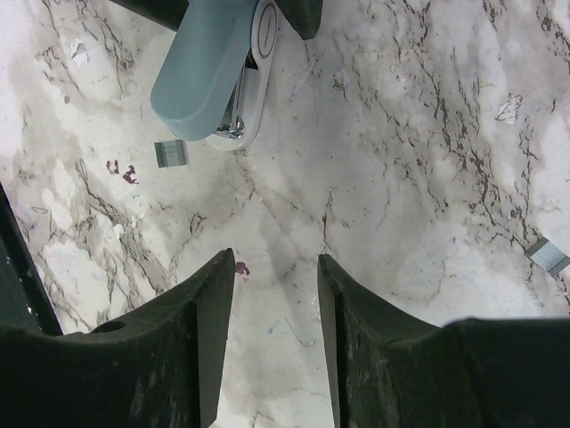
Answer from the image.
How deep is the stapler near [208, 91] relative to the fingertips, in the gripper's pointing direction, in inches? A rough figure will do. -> 1 in ahead.
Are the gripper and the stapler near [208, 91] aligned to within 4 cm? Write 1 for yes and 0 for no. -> 0
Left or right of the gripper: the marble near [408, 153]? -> Right!
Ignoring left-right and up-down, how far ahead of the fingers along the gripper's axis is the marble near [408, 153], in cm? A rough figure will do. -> About 4 cm along the axis.
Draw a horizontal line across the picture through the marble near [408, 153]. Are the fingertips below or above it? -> In the picture, the fingertips are below the marble near [408, 153].
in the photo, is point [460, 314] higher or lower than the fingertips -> Point [460, 314] is lower in the photo.
